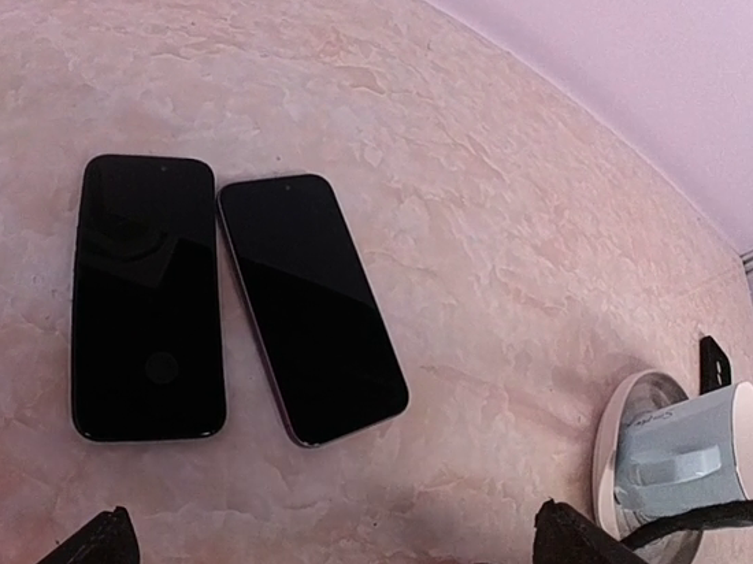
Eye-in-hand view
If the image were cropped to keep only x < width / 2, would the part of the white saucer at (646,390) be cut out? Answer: yes
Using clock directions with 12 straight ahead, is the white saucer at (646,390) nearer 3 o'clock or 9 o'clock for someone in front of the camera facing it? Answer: 9 o'clock
